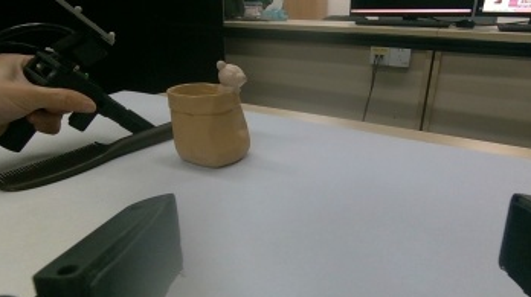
From the viewpoint of someone standing in front of the camera but facing away from the lens, on which side, right or left, does the dark comb sit relative to the cup?

left

If every pixel's x is replaced by image width minus x, does the dark comb then sit to the left or right of the cup?

right

